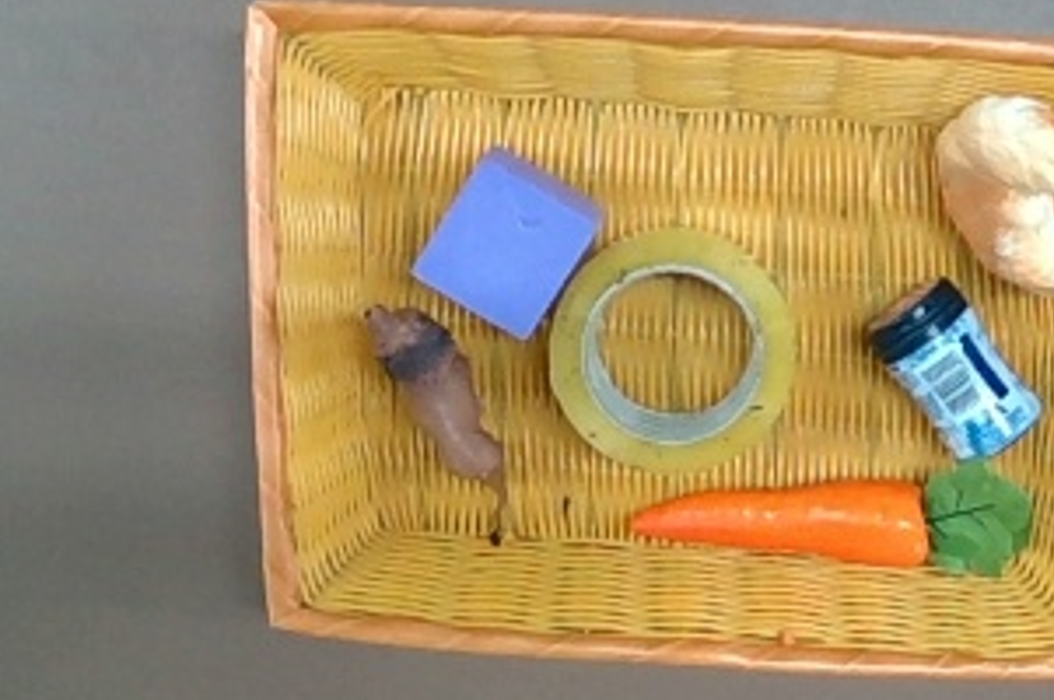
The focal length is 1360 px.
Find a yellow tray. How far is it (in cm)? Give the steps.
Location: (285, 348)
Opposite edges: (676, 662), (709, 22)
Size in the image = √((709 - 676)² + (662 - 22)²) = 641 px
Real size ≈ 28.6 cm
Depth = focal length · real size / size in the image = 1360 · 28.6 / 641 = 60.7 cm
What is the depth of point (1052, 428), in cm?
63.9
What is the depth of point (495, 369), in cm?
66.0
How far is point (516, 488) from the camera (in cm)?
66.9
